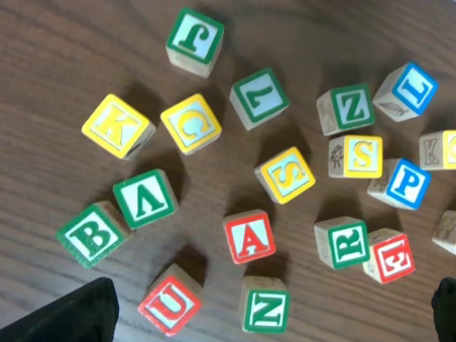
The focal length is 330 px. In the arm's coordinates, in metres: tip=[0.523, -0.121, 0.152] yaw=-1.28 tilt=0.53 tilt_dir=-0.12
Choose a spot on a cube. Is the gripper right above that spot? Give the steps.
Cube: at (250, 237)
Going straight down, the gripper lands at: (228, 236)
Error right in the image ≈ 0.016 m
Error up in the image ≈ 0.000 m
Image right, in the arm's axes = (cos(yaw), sin(yaw)) = (cos(-1.28), sin(-1.28)) = (0.287, -0.958)
Image up, in the arm's axes = (-sin(yaw), cos(yaw)) = (0.958, 0.287)
Move = error right × image right + error up × image up = 0.016 × (0.287, -0.958) + 0.000 × (0.958, 0.287) = (0.005, -0.015) m
Goal = tip + move = (0.523, -0.121) + (0.005, -0.015) = (0.528, -0.136) m
Distance to move = √(0.005² + (-0.015)²) = 0.016 m
Lined up (within 0.02 m)? 0.016 < 0.02, so yes
